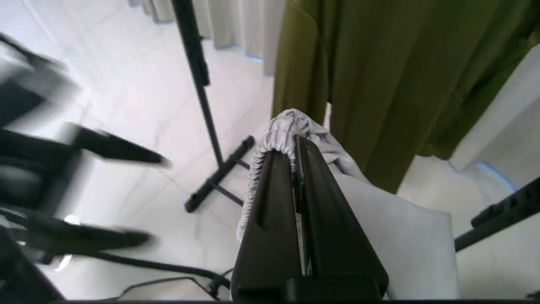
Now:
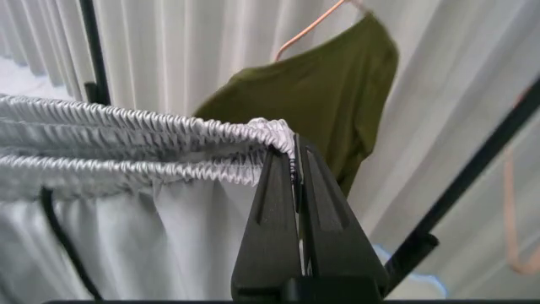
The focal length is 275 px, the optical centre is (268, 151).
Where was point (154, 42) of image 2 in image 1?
out of view
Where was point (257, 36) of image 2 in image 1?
out of view
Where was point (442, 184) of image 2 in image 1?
out of view
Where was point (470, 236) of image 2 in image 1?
out of view
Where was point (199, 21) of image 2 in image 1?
out of view
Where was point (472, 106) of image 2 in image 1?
out of view
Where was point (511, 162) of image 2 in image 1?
out of view
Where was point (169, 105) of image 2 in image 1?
[247, 14]
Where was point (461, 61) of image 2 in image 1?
out of view
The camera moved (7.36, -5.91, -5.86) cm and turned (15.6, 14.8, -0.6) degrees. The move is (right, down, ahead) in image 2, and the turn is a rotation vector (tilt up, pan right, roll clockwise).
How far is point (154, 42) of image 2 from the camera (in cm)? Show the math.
Match in image 1: out of view, so can't triangulate
Depth ~ 133.9 cm
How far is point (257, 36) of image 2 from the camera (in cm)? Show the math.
Match in image 1: out of view, so can't triangulate
Depth ~ 107.2 cm
